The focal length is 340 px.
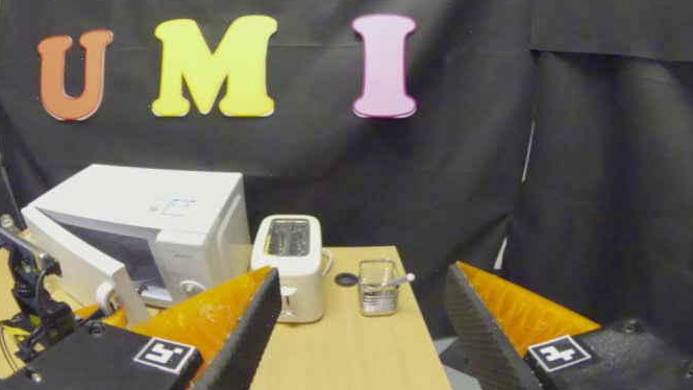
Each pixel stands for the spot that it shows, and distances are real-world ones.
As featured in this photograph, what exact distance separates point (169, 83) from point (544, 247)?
1.213 metres

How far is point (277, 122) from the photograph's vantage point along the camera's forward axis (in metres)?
0.857

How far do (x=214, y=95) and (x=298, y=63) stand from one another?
253 mm

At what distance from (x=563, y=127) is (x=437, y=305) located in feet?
2.721

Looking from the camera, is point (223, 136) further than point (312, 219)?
Yes

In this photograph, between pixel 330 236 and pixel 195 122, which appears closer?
pixel 195 122

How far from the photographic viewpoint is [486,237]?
105.3cm

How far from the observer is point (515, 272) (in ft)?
3.290

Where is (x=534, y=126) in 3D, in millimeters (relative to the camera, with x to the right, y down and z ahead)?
(574, -215, 876)

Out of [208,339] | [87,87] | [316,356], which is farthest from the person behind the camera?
[87,87]

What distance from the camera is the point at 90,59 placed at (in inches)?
26.83

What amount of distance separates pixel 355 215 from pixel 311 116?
35.0cm

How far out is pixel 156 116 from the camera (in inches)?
31.52

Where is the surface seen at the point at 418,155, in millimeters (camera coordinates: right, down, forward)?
(204, -123, 919)

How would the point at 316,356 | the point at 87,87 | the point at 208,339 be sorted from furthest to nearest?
the point at 87,87, the point at 316,356, the point at 208,339

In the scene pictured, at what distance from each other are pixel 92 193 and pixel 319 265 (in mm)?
504

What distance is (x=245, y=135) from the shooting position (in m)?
0.864

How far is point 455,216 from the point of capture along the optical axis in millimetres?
1005

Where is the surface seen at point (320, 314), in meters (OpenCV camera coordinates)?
(-0.051, 0.269, 0.615)

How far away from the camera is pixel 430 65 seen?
817 millimetres

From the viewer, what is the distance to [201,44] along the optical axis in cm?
75.1

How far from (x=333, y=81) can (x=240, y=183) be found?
0.385 metres

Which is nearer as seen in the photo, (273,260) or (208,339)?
(208,339)
